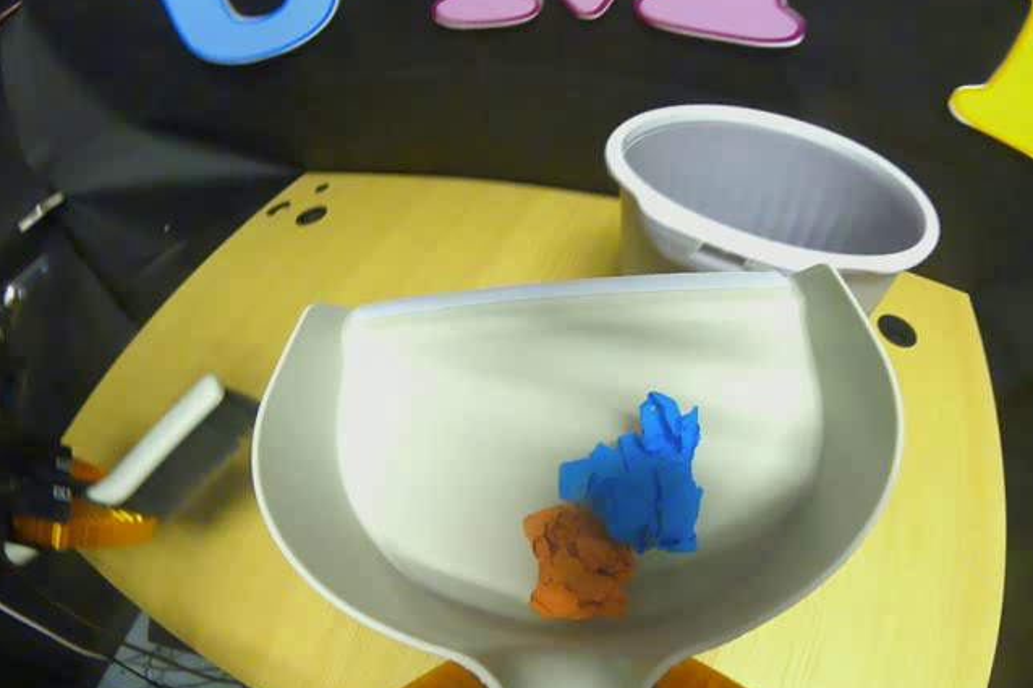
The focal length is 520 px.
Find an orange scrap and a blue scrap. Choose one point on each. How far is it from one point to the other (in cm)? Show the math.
Orange scrap: pixel (585, 564), depth ≈ 14.8 cm
Blue scrap: pixel (635, 483), depth ≈ 16.0 cm
Gap in the image plane ≈ 3.0 cm
Depth gap = 16.0 - 14.8 = 1.2 cm
Total distance = sqrt(gap in the image plane^2 + depth gap^2) = sqrt(3.0^2 + 1.2^2) = 3.2 cm
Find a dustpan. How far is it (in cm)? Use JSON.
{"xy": [441, 394], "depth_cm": 18.4}
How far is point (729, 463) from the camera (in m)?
0.162
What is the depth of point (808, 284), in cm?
17.4
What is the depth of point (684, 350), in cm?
17.9
